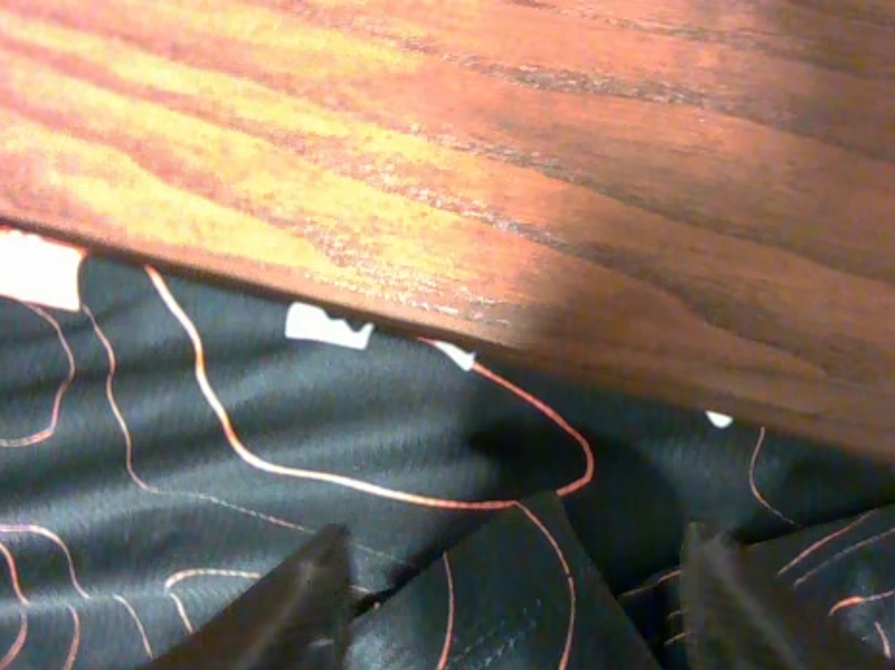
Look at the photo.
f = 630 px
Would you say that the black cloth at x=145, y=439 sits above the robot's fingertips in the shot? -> yes
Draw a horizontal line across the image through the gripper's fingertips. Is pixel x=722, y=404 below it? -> no
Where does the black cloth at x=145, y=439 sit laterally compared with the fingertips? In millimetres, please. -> left by 83 mm
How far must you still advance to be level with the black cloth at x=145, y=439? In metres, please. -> about 0.05 m
